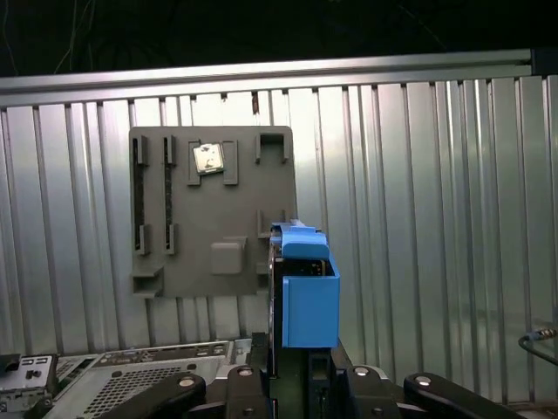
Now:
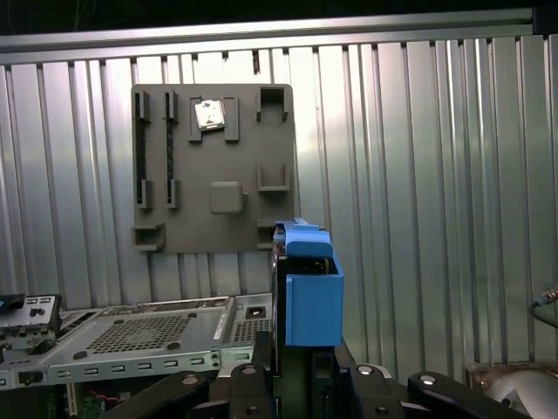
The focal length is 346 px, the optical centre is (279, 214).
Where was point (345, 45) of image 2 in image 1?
[345, 86]
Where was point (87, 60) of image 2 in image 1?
[84, 102]
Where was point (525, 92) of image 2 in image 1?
[524, 132]
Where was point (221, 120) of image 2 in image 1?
[220, 164]
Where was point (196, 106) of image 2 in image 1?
[195, 149]
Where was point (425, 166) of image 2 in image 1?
[424, 206]
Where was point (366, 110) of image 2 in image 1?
[366, 150]
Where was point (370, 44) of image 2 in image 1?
[369, 84]
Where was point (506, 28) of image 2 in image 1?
[505, 69]
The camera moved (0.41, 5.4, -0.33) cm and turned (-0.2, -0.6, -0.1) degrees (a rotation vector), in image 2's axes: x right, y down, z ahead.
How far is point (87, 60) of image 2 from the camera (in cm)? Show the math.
In image 1: (84, 102)
Lens distortion: small
Corrected for the turn = (84, 102) rotated by (0.2, 0.6, 0.1) degrees = (89, 101)
Parallax in y = 101 − 60 = 41 px
Pixels from centre = 101 − 214 = -113 px
Depth = (focal length × move down − pixels from centre × move ahead) / parallax = (346 × 5.4 − (-113) × (-0.33)) / 41 = (1868.4 − 37.29) / 41 = 1831.11 / 41 = 44.7 cm
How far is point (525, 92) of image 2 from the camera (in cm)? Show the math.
In image 1: (524, 132)
Lens distortion: small
Corrected for the turn = (524, 132) rotated by (0.2, 0.6, 0.1) degrees = (530, 131)
Parallax in y = 131 − 92 = 39 px
Pixels from centre = 131 − 214 = -83 px
Depth = (focal length × move down − pixels from centre × move ahead) / parallax = (346 × 5.4 − (-83) × (-0.33)) / 39 = (1868.4 − 27.39) / 39 = 1841.01 / 39 = 47.2 cm
